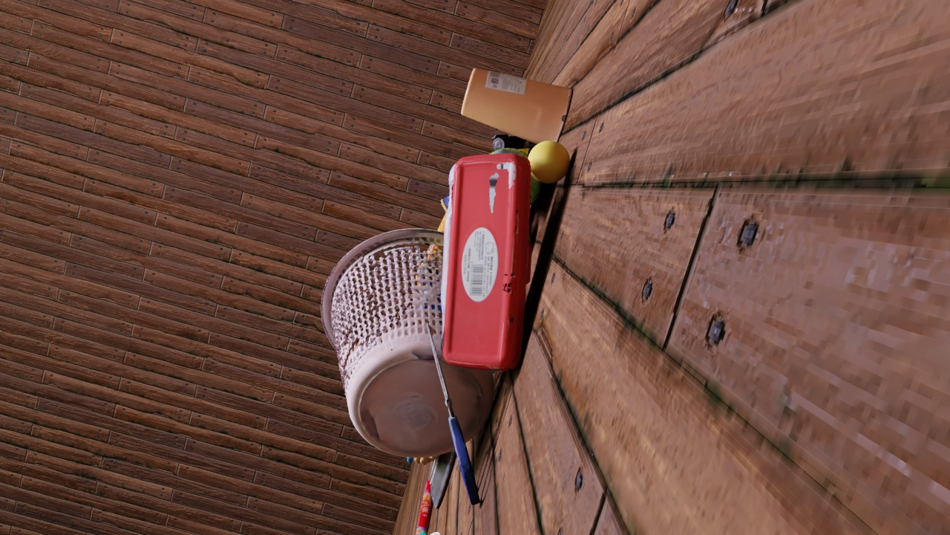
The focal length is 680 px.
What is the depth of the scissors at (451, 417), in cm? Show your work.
Edge pixels: (426, 324), (476, 504)
Actual size across the line of sight: about 17.6 cm
Apparent size = sqrt((476 - 426)^2 + (504 - 324)^2) = 187 px
Distance from the camera = focal length * actual size / apparent size = 680 * 17.6 / 187 = 64.0 cm
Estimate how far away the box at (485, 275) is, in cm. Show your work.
Edge pixels: (493, 154), (479, 369)
Actual size across the line of sight: about 20.9 cm
Apparent size = sqrt((493 - 479)^2 + (369 - 154)^2) = 215 px
Distance from the camera = focal length * actual size / apparent size = 680 * 20.9 / 215 = 66.1 cm
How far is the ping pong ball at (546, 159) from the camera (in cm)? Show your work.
Edge pixels: (548, 140), (549, 184)
Actual size across the line of sight: about 4.2 cm
Apparent size = sqrt((549 - 548)^2 + (184 - 140)^2) = 44 px
Distance from the camera = focal length * actual size / apparent size = 680 * 4.2 / 44 = 64.9 cm
